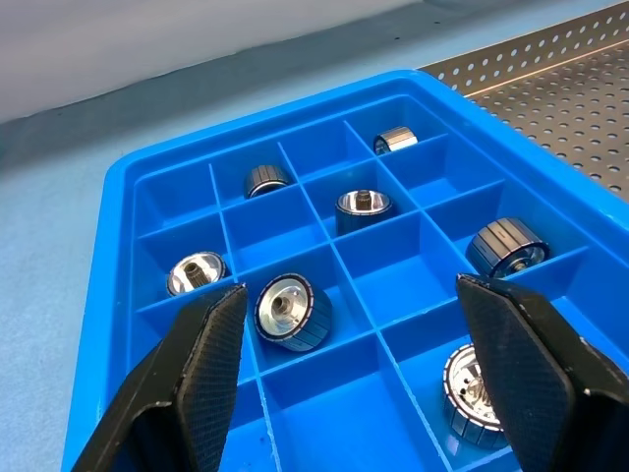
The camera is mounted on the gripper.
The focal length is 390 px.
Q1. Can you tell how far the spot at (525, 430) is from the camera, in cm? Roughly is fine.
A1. ~7 cm

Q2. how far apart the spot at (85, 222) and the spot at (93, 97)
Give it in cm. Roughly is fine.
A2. ~27 cm

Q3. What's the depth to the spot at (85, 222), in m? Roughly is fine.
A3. ~0.33 m

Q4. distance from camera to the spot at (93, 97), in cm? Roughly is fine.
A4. ~51 cm

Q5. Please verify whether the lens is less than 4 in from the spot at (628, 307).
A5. Nope

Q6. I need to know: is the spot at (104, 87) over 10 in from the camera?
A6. Yep

